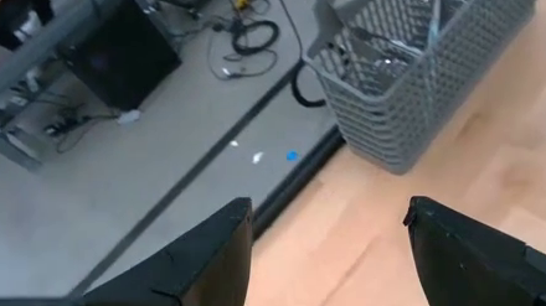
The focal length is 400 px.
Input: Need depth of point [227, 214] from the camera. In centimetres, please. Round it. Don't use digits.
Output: Nine centimetres
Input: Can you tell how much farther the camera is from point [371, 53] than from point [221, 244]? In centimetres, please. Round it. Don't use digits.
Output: Thirty-seven centimetres
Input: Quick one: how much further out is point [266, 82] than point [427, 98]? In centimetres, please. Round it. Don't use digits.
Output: One hundred sixty-two centimetres
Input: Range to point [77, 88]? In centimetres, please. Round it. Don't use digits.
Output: Two hundred seventy-one centimetres
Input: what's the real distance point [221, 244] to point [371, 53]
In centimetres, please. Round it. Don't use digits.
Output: Forty-one centimetres
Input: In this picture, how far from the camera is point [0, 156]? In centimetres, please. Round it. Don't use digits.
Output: Two hundred seventy-four centimetres
